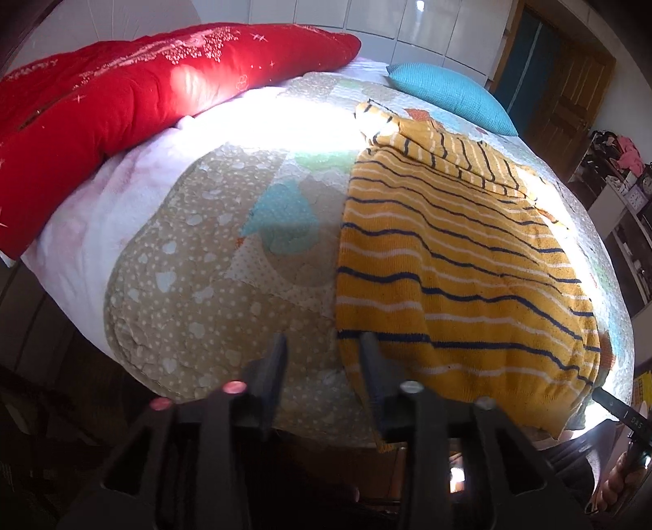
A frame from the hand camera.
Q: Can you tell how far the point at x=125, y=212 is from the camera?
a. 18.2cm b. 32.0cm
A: a. 18.2cm
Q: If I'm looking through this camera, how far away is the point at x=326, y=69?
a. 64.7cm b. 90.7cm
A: a. 64.7cm
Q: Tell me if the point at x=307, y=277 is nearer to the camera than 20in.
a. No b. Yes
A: b. Yes
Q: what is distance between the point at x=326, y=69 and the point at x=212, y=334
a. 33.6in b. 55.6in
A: a. 33.6in
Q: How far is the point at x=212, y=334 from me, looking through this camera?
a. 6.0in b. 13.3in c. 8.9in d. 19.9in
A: a. 6.0in
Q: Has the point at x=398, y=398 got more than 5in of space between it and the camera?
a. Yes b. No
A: b. No
